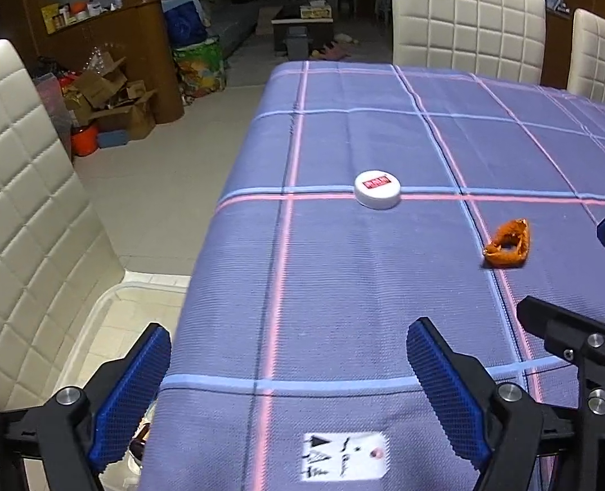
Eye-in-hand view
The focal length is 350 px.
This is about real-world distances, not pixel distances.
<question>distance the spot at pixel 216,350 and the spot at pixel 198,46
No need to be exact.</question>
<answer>2575 mm</answer>
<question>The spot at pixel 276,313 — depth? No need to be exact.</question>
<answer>210 mm</answer>
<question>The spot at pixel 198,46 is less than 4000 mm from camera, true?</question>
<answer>yes</answer>
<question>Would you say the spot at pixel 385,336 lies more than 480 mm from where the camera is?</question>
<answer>no</answer>
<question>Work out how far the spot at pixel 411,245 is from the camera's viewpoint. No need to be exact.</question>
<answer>245 mm</answer>
